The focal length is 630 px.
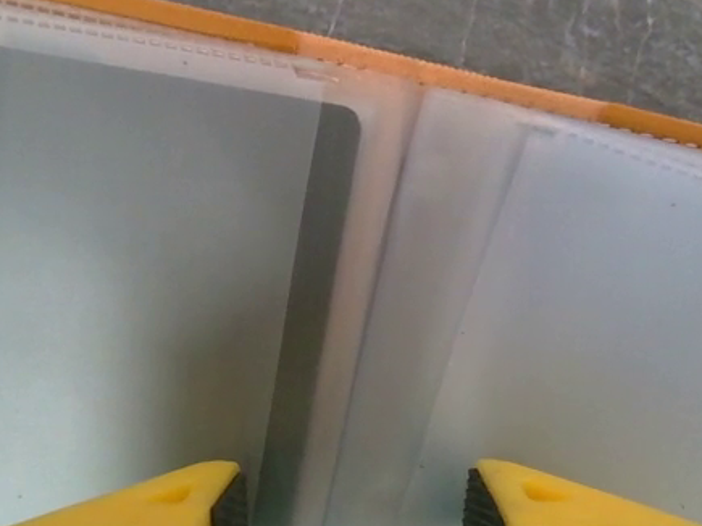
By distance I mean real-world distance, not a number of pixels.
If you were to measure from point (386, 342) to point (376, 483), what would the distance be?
0.074 ft

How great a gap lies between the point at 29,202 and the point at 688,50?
0.096 meters

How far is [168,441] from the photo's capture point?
0.096 metres

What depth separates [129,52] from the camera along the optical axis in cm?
8.5

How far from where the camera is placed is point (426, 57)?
0.297ft

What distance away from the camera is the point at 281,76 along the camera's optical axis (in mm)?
86

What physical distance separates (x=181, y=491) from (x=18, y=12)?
0.068 meters

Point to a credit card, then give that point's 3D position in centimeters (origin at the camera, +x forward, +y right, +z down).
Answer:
[123, 321], at (9.2, -3.3, 0.9)

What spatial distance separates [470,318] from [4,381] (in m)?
0.069

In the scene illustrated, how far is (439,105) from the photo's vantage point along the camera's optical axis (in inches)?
3.38

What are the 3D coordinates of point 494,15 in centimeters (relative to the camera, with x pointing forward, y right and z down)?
(8.9, 2.1, -3.5)

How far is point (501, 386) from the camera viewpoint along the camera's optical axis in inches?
3.60

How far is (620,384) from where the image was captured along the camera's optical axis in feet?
0.294

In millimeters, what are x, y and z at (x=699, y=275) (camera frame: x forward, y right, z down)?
(87, 48, 2)

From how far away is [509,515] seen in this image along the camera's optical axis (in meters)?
0.074
